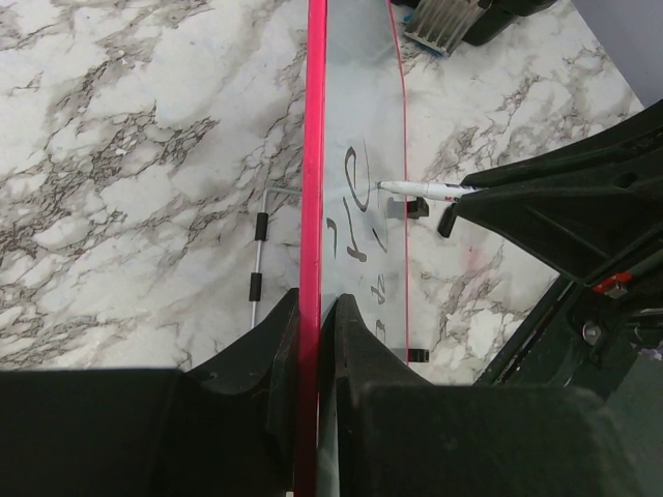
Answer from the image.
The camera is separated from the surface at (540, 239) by 21.7 cm.
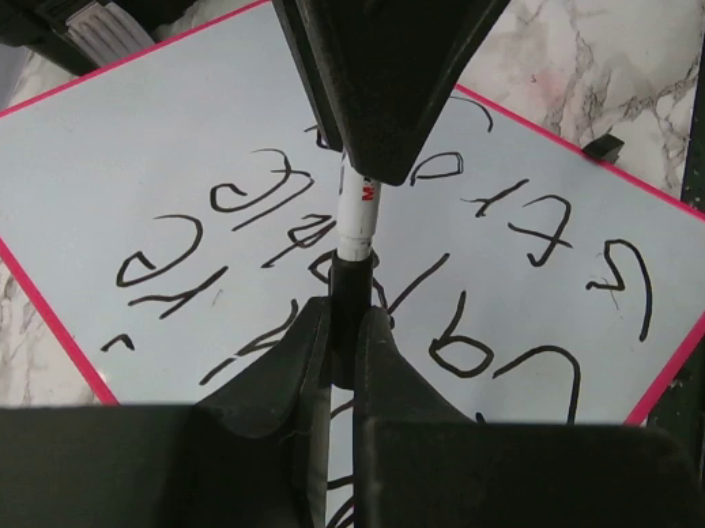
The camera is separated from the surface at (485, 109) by 36.1 cm.
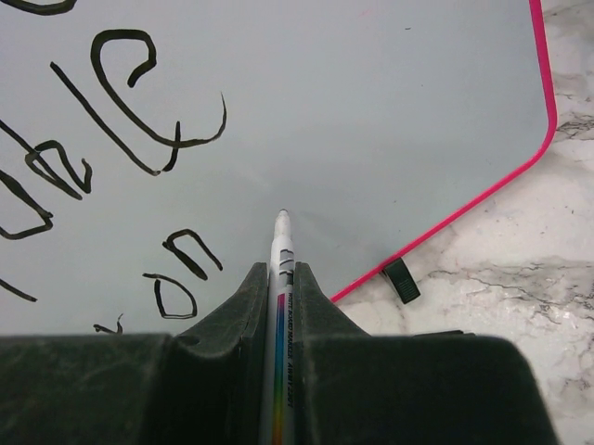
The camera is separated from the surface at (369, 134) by 19.6 cm.
